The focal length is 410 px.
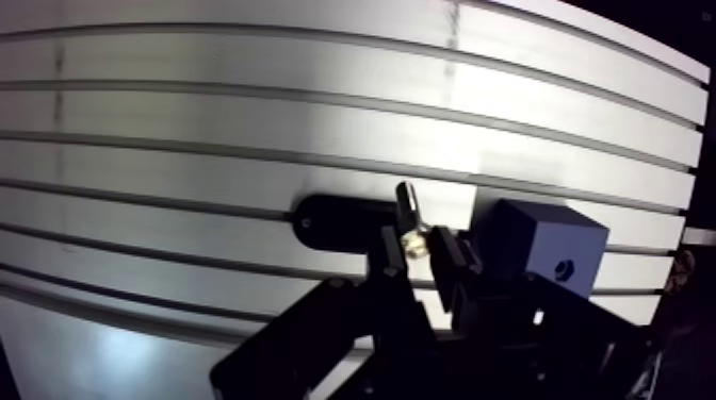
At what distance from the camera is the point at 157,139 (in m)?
0.316

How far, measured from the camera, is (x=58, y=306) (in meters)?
0.346

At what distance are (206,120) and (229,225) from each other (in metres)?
0.090

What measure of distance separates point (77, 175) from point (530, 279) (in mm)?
367

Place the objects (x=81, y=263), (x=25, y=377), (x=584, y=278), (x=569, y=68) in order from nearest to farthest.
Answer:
(x=584, y=278) → (x=569, y=68) → (x=81, y=263) → (x=25, y=377)

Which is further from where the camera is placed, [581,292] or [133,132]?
[133,132]

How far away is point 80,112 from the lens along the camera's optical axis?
306 mm

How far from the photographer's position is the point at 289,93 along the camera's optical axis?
31.7cm

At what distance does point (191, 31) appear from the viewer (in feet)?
0.982

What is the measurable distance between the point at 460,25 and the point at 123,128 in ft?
0.973

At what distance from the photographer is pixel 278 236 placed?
341 mm

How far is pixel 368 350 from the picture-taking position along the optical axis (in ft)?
1.224

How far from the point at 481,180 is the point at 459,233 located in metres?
0.051

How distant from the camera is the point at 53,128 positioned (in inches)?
12.10

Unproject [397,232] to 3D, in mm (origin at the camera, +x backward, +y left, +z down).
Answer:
(-171, -23, 12)

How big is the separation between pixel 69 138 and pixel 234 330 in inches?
9.52

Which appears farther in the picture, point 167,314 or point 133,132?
point 167,314

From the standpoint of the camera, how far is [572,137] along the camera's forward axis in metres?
0.335

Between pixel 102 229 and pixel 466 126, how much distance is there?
0.337 meters

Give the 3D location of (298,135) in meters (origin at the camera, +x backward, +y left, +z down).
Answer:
(-0.320, 0.034, -0.054)

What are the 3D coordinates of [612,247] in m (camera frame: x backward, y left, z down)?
(-0.366, -0.287, 0.046)

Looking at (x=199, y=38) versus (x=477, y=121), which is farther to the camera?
(x=477, y=121)

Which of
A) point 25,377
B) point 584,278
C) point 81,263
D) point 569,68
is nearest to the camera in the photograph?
point 584,278
